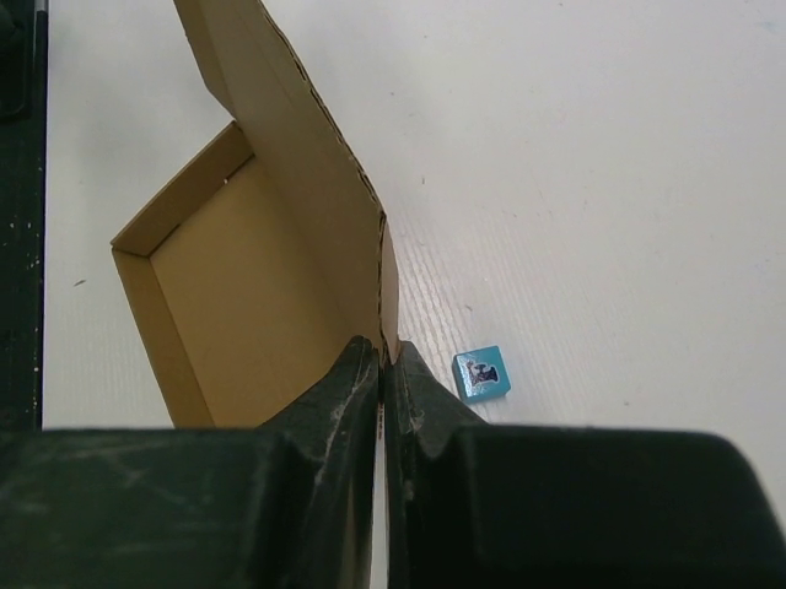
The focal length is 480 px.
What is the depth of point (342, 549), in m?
0.063
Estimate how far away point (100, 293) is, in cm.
35.6
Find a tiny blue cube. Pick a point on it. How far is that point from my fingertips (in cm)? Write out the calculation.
Where the fingertips would meet: pixel (381, 351), depth ~ 14.9 cm
Tiny blue cube: pixel (479, 371), depth ~ 29.8 cm
Forward = object depth - fingertip depth = 29.8 - 14.9 = 14.9 cm
Right of the fingertips ~ 5.8 cm
Down from the fingertips ~ 3.1 cm
Straight-line distance = sqrt(forward**2 + right**2 + down**2) = sqrt(14.9**2 + 5.8**2 + 3.1**2) = 16.3 cm
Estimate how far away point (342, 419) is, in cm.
8.4
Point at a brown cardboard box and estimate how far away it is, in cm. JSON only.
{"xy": [258, 263], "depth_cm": 32.7}
